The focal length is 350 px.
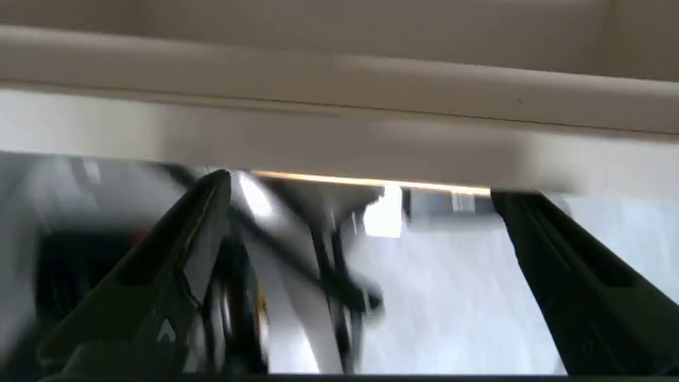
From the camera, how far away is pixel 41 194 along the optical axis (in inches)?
18.27

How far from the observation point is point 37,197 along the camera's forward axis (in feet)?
1.529
